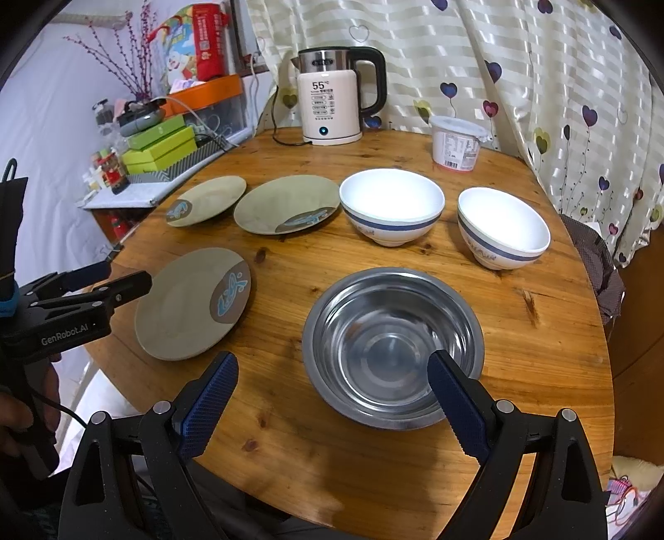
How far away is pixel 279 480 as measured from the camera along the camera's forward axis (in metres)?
0.14

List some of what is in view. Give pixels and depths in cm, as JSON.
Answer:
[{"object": "steel bowl", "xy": [392, 344], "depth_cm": 20.3}]

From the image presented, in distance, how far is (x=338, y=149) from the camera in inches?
19.66

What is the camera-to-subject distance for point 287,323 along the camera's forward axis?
228mm

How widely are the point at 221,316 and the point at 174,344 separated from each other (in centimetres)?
5.7

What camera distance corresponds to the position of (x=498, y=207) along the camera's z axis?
9.79 inches

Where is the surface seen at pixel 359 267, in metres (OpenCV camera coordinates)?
(0.029, -0.015, 0.267)

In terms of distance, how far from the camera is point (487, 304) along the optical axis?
8.69 inches

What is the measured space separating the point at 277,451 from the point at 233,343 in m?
0.11

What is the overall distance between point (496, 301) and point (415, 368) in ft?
0.38

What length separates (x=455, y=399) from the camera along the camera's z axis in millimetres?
77

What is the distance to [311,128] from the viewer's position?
19.91 inches

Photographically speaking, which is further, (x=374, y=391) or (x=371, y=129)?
(x=371, y=129)

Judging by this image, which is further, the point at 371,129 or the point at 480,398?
the point at 371,129

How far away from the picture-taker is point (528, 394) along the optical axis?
0.509ft

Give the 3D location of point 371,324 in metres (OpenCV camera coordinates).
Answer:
(0.034, 0.036, 0.213)

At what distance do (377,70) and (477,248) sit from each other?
1.546ft

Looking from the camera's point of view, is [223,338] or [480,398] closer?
[480,398]
